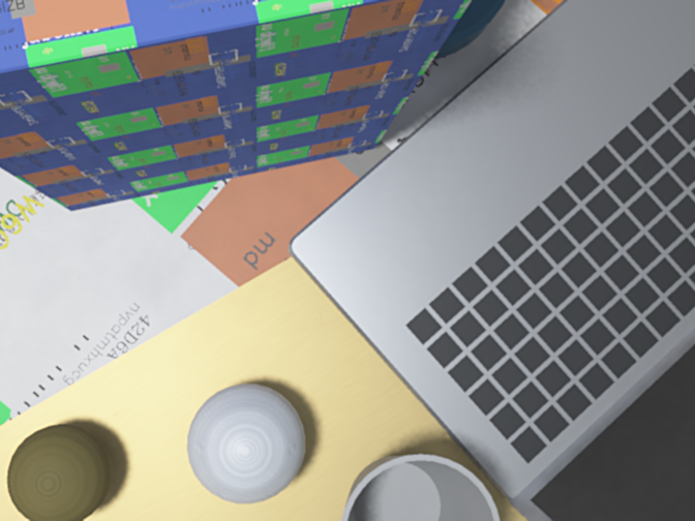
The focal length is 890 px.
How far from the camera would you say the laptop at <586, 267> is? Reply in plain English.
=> The z-distance from the camera to the laptop at <586, 267> is 54.9 cm.
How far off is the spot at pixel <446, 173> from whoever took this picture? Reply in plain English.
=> Seen from the camera, the spot at pixel <446, 173> lies at a depth of 54.5 cm.
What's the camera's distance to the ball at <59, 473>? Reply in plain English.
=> The scene depth at the ball at <59, 473> is 46.7 cm.
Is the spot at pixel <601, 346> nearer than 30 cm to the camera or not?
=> Nope
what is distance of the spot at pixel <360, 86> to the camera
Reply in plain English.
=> Judging by eye, the spot at pixel <360, 86> is 38.7 cm from the camera.
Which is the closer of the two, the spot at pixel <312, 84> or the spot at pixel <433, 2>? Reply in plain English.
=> Out of the spot at pixel <312, 84> and the spot at pixel <433, 2>, closest to the camera is the spot at pixel <433, 2>.
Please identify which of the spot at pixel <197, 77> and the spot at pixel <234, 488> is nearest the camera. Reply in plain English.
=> From the camera's viewpoint, the closer of the spot at pixel <197, 77> and the spot at pixel <234, 488> is the spot at pixel <197, 77>.
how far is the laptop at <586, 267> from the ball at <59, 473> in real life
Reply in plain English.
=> The vector from the ball at <59, 473> to the laptop at <586, 267> has a length of 32.9 cm.
